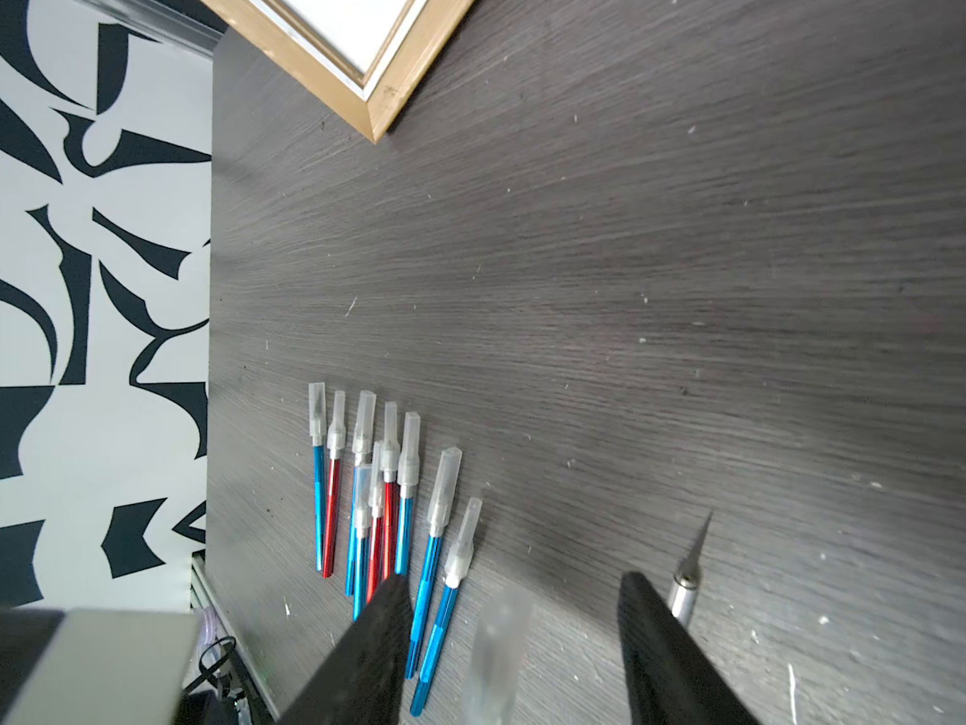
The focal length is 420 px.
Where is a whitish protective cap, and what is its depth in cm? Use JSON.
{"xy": [461, 551], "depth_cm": 22.5}
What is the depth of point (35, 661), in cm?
6.7
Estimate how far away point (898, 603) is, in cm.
11.3
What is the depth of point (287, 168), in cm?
41.3
